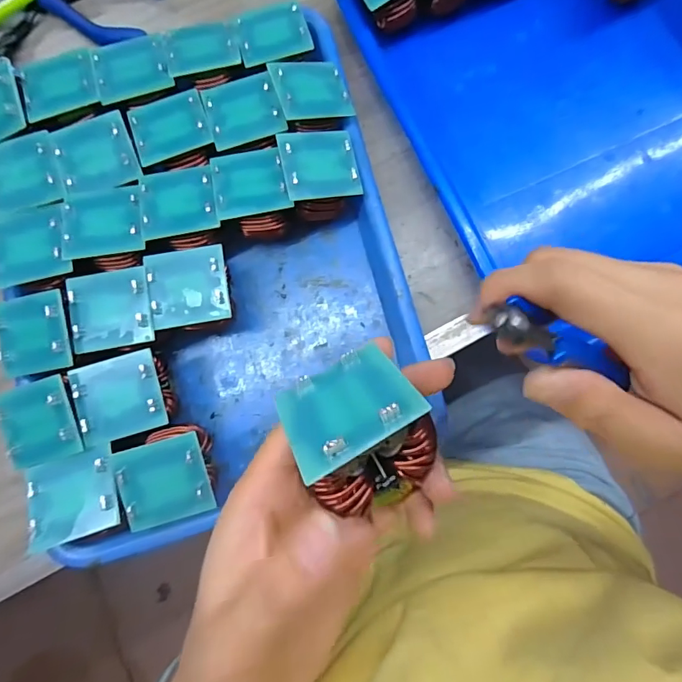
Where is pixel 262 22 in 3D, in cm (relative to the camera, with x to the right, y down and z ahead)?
(-5.1, -21.5, 28.8)

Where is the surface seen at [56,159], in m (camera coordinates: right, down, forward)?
(-0.175, -0.117, 0.294)

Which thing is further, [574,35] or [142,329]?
[574,35]

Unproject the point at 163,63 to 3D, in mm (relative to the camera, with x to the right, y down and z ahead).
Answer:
(-113, -182, 289)

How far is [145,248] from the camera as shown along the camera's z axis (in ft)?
0.93

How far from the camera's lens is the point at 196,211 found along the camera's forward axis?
0.28m

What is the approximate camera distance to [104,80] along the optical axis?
0.961 ft

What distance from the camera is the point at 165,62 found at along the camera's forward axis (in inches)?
11.38

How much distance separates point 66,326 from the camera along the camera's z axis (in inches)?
10.98

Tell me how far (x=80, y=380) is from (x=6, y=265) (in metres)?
0.09

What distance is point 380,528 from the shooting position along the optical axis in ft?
0.63

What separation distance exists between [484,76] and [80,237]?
0.993 feet

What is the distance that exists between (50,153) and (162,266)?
0.10 meters

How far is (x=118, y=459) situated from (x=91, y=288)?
99mm

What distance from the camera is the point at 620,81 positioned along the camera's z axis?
12.10 inches

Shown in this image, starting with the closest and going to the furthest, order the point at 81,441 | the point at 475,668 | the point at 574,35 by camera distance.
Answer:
the point at 475,668, the point at 81,441, the point at 574,35

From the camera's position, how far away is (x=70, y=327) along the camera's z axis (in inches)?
11.02

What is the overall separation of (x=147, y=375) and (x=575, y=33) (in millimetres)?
395

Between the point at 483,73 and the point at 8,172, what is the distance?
13.07 inches

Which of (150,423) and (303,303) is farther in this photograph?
(303,303)

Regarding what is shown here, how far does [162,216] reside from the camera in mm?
282

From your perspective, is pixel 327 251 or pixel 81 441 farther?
pixel 327 251

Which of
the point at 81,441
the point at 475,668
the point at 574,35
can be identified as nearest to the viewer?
the point at 475,668
